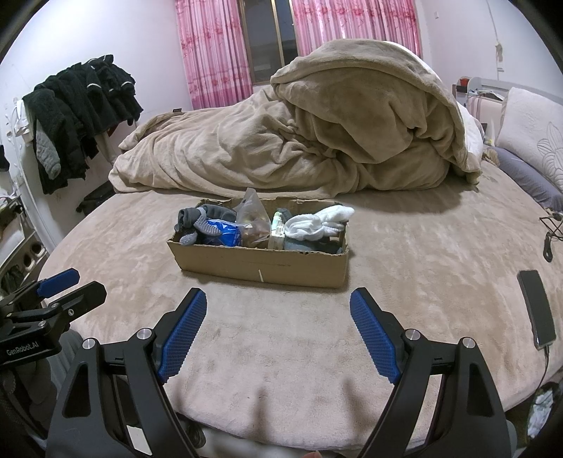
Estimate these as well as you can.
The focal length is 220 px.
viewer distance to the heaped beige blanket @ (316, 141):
18.6in
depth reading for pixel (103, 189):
53.9in
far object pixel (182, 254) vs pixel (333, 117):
Pixel (333, 117)
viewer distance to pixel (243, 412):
6.5in
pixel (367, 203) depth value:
17.4in
